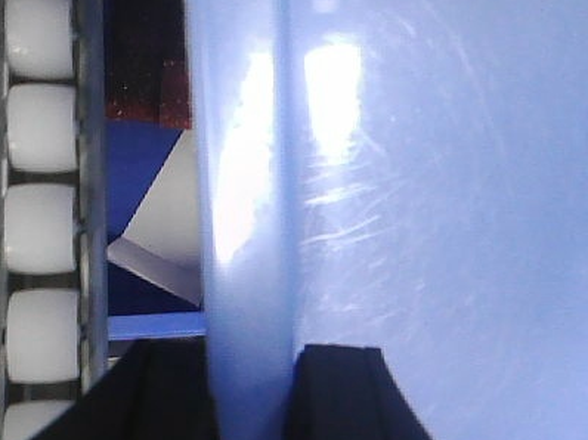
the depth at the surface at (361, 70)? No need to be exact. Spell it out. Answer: Sixteen centimetres.
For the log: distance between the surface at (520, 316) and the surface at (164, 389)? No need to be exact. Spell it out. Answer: Eleven centimetres.
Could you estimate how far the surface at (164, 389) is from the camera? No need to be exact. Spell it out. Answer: Nine centimetres.
